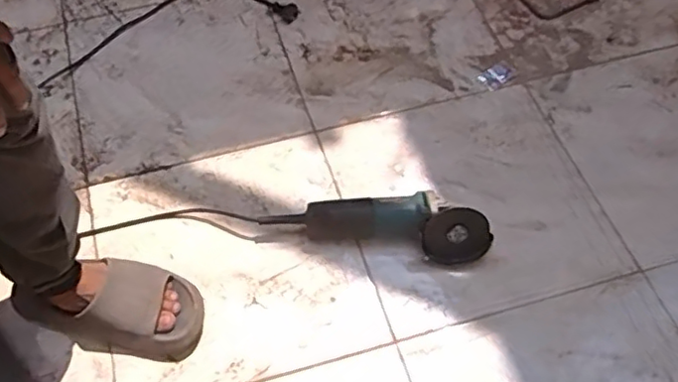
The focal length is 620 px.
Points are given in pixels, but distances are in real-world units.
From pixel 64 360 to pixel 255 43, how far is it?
2.215ft

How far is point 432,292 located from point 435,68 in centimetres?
45.7

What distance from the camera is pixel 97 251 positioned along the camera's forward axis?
95.0 centimetres

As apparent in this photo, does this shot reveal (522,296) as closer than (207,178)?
Yes

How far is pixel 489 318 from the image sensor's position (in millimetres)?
919

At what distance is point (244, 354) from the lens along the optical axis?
880 mm

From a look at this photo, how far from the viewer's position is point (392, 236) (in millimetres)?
950

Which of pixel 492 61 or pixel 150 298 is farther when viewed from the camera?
pixel 492 61

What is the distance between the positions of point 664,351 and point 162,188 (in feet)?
2.637

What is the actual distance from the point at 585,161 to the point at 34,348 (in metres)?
0.930

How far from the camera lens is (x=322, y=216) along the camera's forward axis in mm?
978

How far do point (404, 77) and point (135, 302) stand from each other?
0.638 metres

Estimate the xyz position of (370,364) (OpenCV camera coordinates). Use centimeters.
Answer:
(4.4, 24.9, 88.2)

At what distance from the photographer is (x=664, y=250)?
998 millimetres

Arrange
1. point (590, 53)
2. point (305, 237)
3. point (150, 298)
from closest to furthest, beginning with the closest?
point (150, 298)
point (305, 237)
point (590, 53)

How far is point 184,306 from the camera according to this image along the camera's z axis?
877mm

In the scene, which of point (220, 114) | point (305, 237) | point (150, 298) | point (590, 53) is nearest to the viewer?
point (150, 298)

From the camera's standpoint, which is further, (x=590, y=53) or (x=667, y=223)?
(x=590, y=53)

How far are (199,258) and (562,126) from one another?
0.669 metres

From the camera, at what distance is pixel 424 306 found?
0.925 m

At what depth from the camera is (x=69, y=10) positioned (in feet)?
4.095

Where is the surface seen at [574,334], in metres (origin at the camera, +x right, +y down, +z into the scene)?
(0.338, 0.209, 0.915)

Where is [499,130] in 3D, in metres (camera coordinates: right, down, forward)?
(0.281, -0.105, 1.125)
